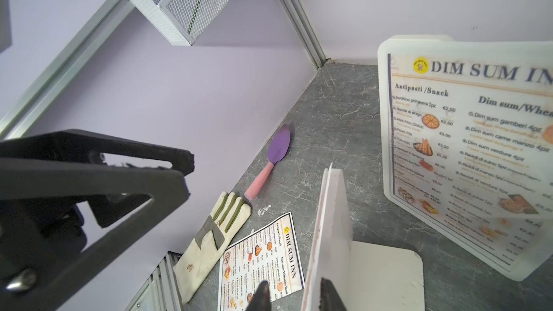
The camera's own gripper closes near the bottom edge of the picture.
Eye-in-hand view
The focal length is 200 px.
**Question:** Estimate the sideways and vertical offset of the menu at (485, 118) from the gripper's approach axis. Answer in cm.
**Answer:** right: 14.2; up: 5.7

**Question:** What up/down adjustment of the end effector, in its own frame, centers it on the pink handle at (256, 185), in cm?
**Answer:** down: 14.4

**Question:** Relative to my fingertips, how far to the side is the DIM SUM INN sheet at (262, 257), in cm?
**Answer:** left: 6.5

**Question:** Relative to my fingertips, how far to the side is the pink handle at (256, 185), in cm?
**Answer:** left: 9.1

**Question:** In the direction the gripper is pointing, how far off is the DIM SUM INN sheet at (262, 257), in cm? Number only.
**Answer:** 23.8

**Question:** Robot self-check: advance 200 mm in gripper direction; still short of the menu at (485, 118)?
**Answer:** no

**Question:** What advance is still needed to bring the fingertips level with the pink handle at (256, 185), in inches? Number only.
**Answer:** 14.2

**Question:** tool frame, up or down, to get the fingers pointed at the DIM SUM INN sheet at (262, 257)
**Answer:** down

